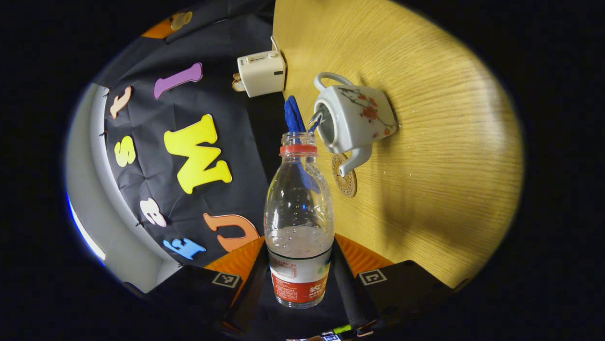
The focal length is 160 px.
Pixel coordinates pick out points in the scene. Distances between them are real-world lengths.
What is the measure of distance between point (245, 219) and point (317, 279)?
0.631 m

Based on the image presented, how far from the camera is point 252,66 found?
1.095 ft

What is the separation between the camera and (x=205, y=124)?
52.8 cm

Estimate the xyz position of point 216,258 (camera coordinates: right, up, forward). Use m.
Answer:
(-0.537, -0.624, 0.684)

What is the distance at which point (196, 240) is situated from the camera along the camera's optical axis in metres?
0.648

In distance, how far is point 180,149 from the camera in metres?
0.526

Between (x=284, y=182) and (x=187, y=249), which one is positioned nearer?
(x=284, y=182)

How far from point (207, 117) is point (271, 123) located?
0.945 feet

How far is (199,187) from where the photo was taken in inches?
22.86

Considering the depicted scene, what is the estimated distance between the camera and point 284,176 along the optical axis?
103 mm

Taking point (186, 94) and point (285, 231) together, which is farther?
point (186, 94)

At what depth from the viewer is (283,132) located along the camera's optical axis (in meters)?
0.597

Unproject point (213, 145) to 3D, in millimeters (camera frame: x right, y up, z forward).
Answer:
(-373, 121, 552)

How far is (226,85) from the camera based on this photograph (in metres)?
0.504

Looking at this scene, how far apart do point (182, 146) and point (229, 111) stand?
287mm

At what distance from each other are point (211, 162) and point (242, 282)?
2.045 feet

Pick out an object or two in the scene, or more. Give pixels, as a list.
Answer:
- bench [426, 190]

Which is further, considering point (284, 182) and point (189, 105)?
point (189, 105)
